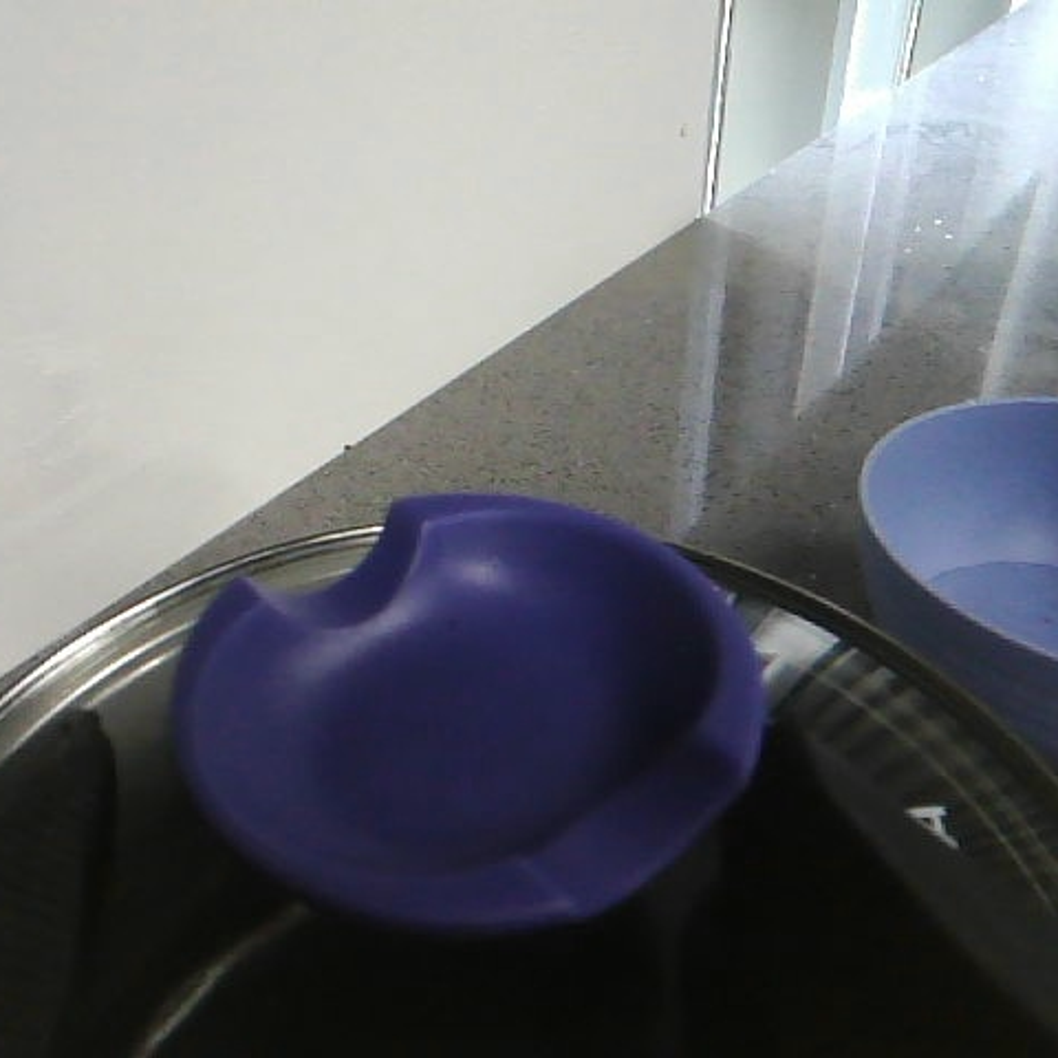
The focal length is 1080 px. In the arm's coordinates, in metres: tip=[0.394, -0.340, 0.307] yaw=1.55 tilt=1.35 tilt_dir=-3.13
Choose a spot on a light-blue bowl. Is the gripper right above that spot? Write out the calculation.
Light-blue bowl: pixel (997, 501)
Spot straight below the gripper: (425, 793)
Offset right in the image ≈ 0.203 m
Offset up in the image ≈ 0.259 m
Image right, in the arm's axes = (cos(yaw), sin(yaw)) = (cos(1.55), sin(1.55)) = (0.021, 1.000)
Image up, in the arm's axes = (-sin(yaw), cos(yaw)) = (-1.000, 0.021)
Move = offset right · image right + offset up · image up = 0.203 · (0.021, 1.000) + 0.259 · (-1.000, 0.021) = (-0.255, 0.208) m
New position = tip + move = (0.394, -0.340) + (-0.255, 0.208) = (0.139, -0.132) m
Distance to move = √((-0.255)² + 0.208²) = 0.329 m
Lined up (within 0.02 m)? 0.329 ≥ 0.02, so no
